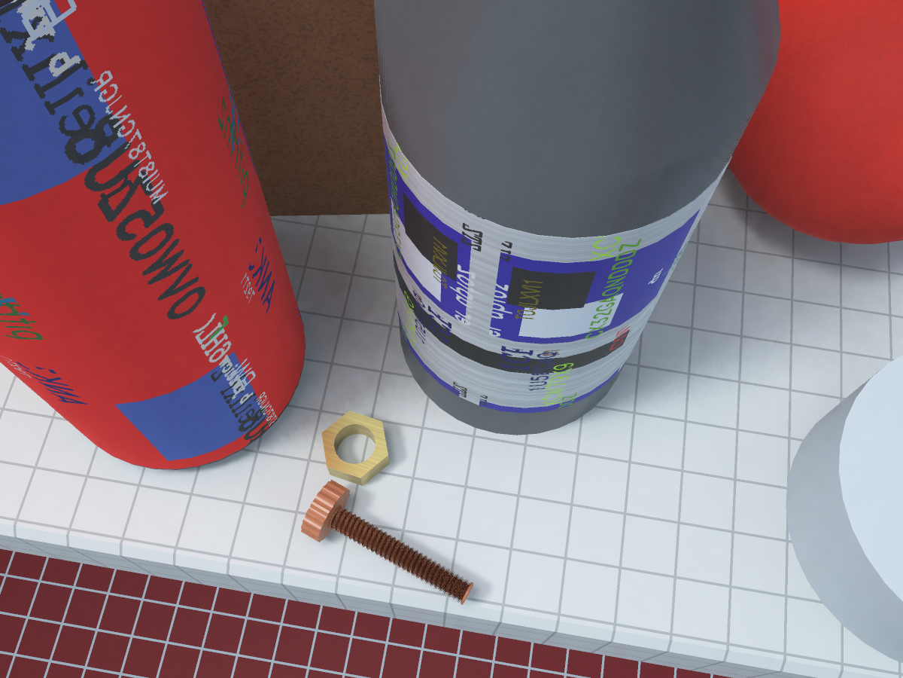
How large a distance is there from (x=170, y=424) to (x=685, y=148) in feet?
0.343

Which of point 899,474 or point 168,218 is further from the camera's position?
point 899,474

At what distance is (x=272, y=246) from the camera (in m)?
0.160

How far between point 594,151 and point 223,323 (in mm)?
71

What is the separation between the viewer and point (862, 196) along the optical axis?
18.3cm

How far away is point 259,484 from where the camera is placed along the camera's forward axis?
194 millimetres

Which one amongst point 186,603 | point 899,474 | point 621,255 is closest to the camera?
point 621,255

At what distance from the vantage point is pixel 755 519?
19.3 centimetres

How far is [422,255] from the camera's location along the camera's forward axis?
0.145 meters

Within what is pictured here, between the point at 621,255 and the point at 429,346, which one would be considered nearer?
the point at 621,255

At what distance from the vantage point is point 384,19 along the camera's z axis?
0.373 feet

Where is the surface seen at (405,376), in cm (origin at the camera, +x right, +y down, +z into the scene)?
(-1.0, 0.8, 20.5)

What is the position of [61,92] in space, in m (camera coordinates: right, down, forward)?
(-0.038, -0.024, 0.090)

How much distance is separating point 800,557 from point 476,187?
0.118m

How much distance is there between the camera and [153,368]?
144 mm

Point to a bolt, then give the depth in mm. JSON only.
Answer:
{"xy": [375, 540], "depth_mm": 182}

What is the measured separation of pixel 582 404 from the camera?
0.191 meters

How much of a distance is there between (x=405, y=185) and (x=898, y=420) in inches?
4.19
